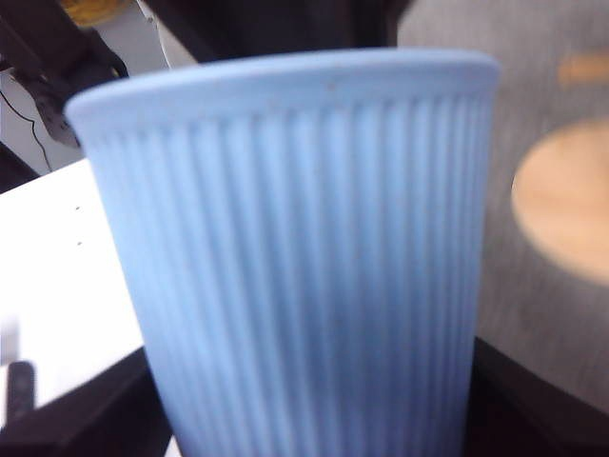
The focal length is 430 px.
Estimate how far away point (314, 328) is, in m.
0.07
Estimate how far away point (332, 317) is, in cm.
6.7
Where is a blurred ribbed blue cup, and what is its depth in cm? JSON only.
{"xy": [295, 267], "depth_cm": 6.3}
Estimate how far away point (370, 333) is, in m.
0.07
